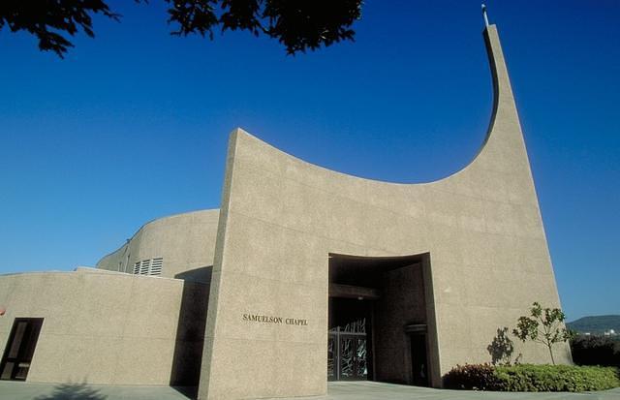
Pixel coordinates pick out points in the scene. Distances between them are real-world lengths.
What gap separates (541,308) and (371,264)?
8.53m

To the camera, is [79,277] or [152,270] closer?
[79,277]

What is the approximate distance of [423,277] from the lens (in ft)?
57.0

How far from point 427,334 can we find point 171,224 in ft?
54.9

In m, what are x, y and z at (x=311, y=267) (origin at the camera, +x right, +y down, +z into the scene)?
(0.05, 2.50, 13.88)

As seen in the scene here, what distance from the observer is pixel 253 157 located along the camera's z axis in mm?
13516

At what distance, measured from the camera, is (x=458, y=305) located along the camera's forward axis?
16875 mm

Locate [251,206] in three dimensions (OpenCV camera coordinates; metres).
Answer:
(-2.02, 0.23, 12.97)

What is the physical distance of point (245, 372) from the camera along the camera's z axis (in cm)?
1143

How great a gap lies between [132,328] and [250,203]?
6.79m

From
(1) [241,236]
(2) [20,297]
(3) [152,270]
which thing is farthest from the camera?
(3) [152,270]

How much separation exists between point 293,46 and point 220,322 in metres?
8.19

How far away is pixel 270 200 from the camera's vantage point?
533 inches

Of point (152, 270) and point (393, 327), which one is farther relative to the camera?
point (152, 270)

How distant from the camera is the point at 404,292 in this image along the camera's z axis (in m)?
18.7

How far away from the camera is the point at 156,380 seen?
14.1 metres

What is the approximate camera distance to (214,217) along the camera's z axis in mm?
23500

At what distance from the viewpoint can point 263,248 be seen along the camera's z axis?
12852 mm

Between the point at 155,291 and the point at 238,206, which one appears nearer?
the point at 238,206

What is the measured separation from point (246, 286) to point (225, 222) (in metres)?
2.18

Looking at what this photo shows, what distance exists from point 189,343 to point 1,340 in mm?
6938

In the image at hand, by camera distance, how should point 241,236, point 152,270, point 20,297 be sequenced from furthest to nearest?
point 152,270
point 20,297
point 241,236

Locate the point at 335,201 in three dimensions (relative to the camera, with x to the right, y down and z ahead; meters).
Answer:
(1.05, 0.08, 15.35)
